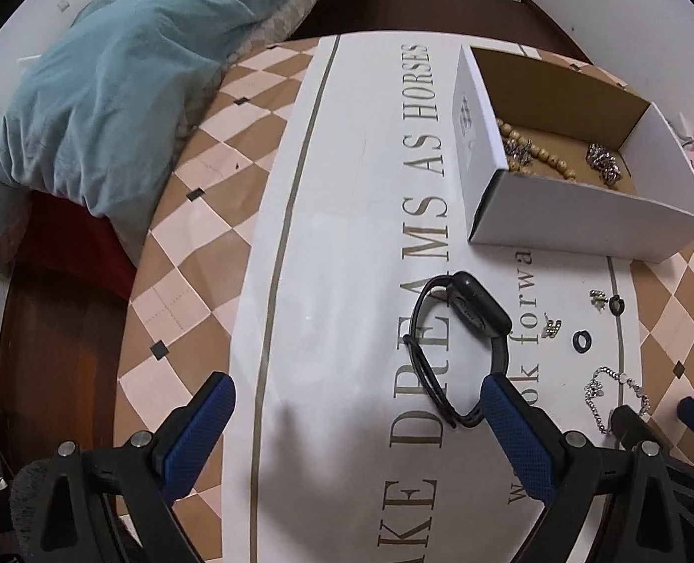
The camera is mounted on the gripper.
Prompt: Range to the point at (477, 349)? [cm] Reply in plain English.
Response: About 15.3 centimetres from the camera.

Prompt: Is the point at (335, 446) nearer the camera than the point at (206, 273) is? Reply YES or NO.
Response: YES

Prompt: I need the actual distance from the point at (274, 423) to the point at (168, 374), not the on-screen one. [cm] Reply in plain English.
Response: 8.2 centimetres

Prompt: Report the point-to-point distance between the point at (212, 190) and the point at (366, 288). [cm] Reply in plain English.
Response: Estimated: 14.5 centimetres.

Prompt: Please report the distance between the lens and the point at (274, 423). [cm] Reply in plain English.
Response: It's about 15.3 centimetres away.

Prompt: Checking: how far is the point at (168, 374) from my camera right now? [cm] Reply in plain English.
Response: I'd say 17.1 centimetres.

